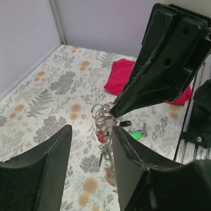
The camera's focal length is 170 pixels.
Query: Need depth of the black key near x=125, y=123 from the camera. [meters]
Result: Depth: 0.578m.
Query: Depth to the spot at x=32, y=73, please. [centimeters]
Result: 81.5cm or so.
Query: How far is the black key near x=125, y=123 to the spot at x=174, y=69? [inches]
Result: The distance is about 15.5in.
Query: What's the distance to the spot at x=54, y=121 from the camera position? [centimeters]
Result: 61.5cm or so.
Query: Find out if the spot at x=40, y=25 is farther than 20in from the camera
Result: Yes
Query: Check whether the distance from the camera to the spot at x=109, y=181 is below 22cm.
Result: No
